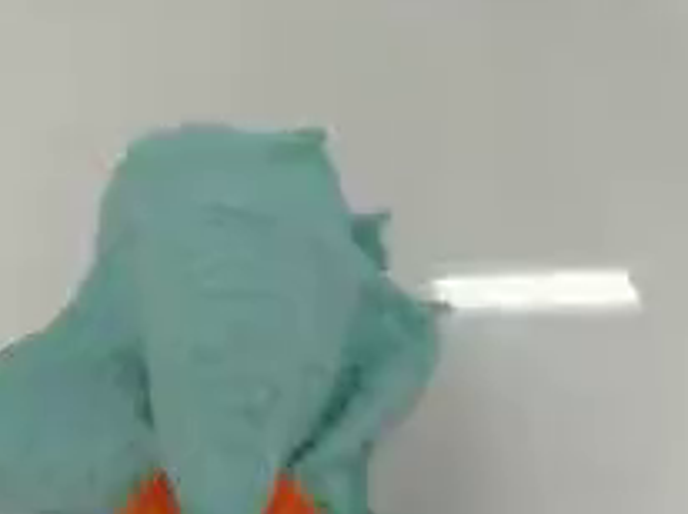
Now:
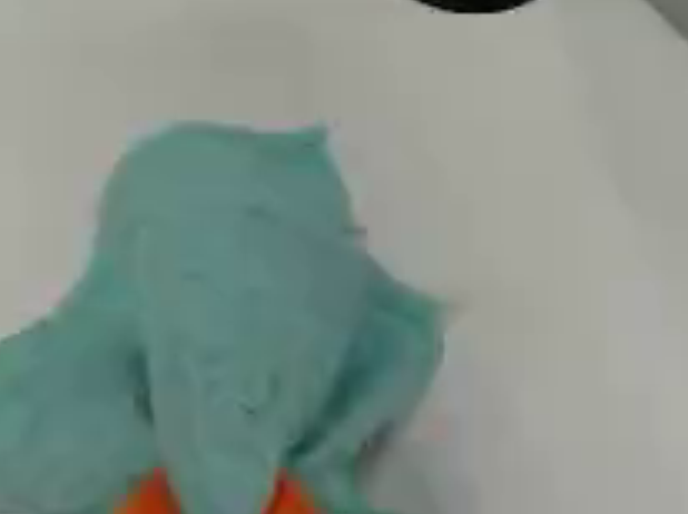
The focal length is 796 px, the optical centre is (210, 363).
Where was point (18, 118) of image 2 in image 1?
[345, 25]
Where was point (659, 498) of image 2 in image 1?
out of view
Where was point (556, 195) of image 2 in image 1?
out of view
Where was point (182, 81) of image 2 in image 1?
[497, 11]
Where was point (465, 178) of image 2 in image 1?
out of view
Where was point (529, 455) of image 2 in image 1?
out of view
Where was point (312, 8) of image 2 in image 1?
out of view
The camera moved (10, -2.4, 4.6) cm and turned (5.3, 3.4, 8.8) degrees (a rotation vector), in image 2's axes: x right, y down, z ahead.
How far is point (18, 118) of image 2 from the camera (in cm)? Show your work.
Same point in image 1: (345, 25)
Lens distortion: small
With the camera's turn undone = (345, 25) rotated by (-5.3, -3.4, -8.8) degrees = (248, 98)
Parallax in x = 248 - 18 = 230 px
Pixels from centre = 248 - 210 = 38 px
Depth = (focal length * move right - pixels from centre * move ahead) / parallax = (796 * 10 - 38 * 4.6) / 230 = (7960 - 174.8) / 230 = 7785.2 / 230 = 33.8 cm
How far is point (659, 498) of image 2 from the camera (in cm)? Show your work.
Same point in image 1: out of view, so can't triangulate
Depth ~ 26.8 cm
